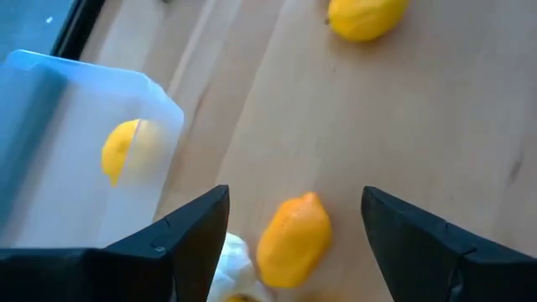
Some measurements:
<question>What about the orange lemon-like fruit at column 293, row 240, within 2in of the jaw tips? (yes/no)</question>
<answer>No</answer>
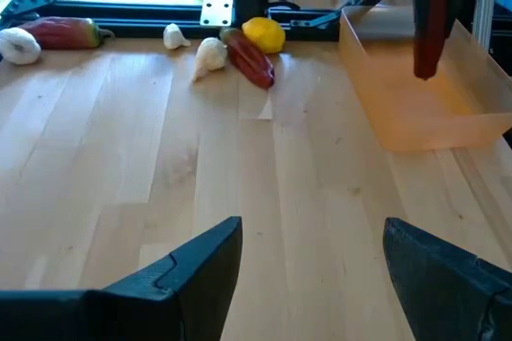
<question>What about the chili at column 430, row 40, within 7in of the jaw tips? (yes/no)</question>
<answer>No</answer>
